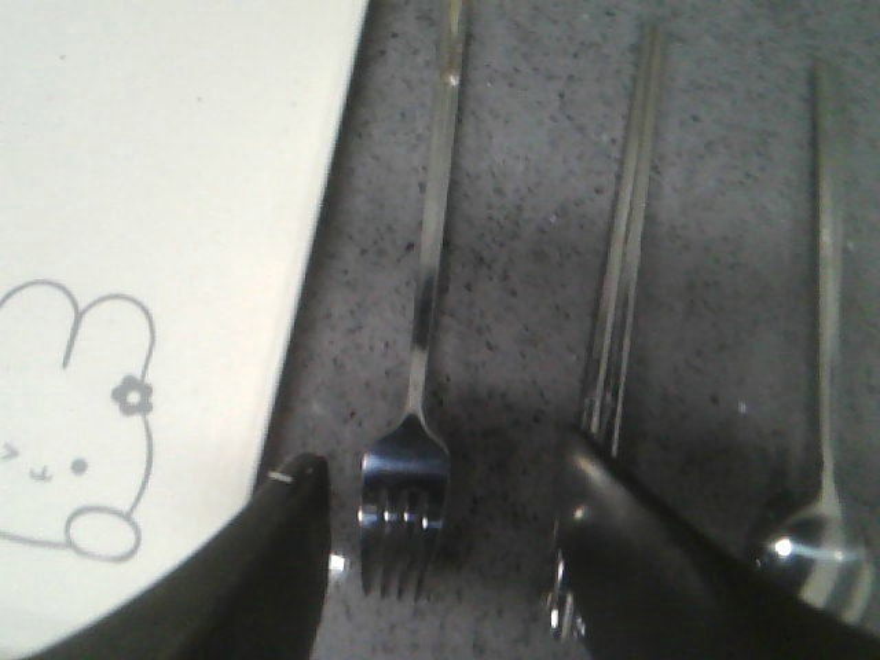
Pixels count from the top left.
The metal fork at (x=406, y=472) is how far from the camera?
It's 193 mm away.
